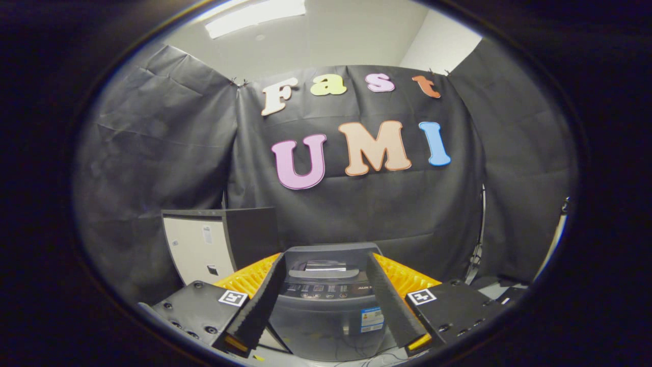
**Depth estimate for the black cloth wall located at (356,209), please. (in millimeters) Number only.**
778

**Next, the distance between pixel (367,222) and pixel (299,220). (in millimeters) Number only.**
336

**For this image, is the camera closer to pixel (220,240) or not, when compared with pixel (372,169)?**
yes

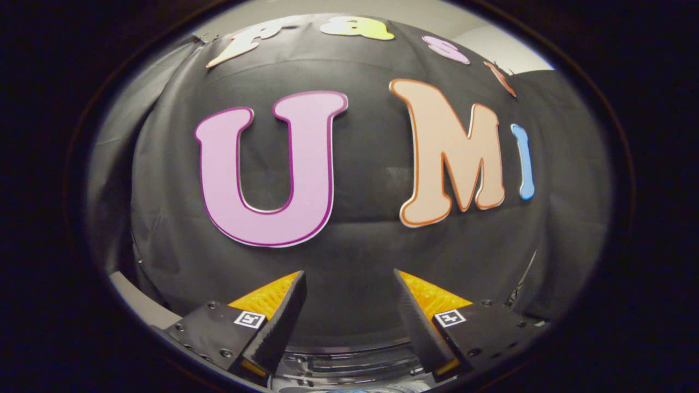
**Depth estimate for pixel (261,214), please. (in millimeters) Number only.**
305

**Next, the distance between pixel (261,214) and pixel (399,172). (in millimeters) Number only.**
273

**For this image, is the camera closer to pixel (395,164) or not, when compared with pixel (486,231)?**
yes

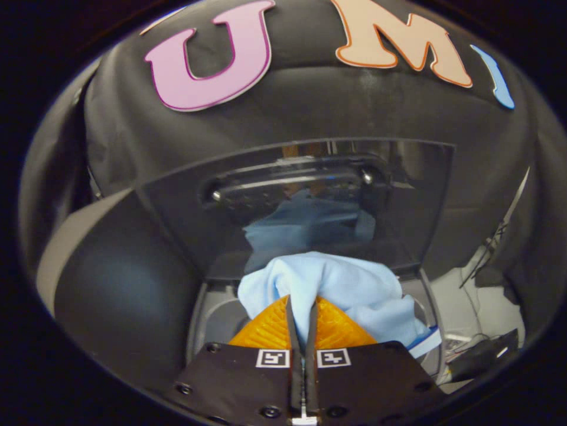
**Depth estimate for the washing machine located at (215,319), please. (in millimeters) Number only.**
239

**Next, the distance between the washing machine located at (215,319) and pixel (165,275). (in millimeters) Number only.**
107

